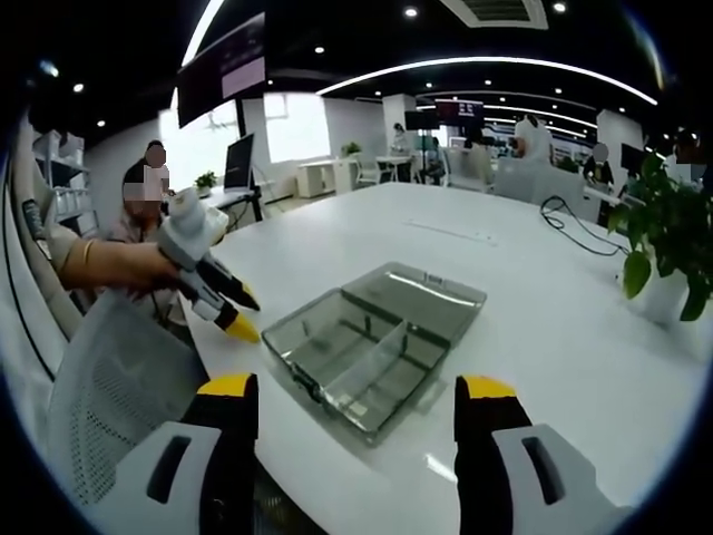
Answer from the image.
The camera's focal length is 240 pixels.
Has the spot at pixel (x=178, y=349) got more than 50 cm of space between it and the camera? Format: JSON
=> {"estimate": false}
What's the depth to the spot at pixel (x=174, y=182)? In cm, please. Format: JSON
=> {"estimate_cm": 315.6}
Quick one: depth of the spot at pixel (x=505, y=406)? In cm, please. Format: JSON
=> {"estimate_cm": 9.6}
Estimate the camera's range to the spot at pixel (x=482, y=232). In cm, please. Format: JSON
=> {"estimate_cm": 53.8}
